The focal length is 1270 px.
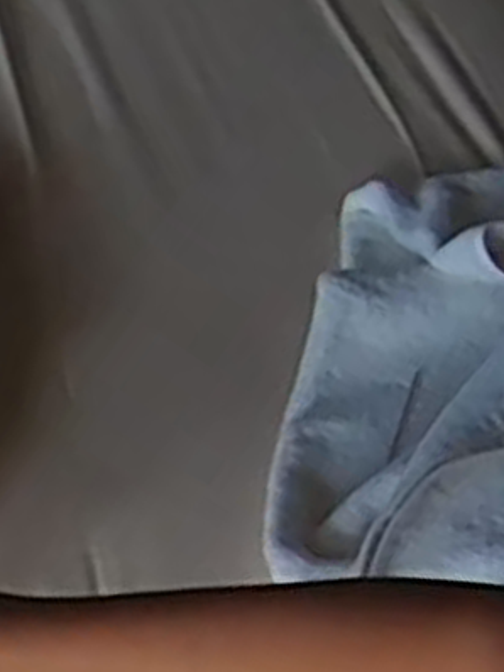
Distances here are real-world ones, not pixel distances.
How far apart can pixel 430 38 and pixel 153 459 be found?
0.51 metres

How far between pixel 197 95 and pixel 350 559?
48.5 cm

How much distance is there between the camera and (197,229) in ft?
3.02

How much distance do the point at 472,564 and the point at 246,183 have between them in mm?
411

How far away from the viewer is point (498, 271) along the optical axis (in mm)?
780

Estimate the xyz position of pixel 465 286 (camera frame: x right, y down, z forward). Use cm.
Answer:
(13.5, -3.1, 79.7)

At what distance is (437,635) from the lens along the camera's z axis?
44.0 cm

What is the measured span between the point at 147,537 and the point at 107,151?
373mm

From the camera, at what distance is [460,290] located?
0.80m

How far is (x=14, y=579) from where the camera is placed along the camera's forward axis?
707 millimetres

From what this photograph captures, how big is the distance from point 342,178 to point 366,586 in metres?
0.51

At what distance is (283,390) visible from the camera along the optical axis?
2.536 ft

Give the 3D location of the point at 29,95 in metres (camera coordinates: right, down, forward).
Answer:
(-0.172, -0.188, 1.029)

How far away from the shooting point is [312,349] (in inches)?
30.57

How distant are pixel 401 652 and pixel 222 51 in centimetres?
70.9

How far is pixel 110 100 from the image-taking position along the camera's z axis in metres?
1.01

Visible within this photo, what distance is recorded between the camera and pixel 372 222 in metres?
0.87

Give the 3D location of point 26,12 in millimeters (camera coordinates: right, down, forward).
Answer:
(-188, -272, 1106)
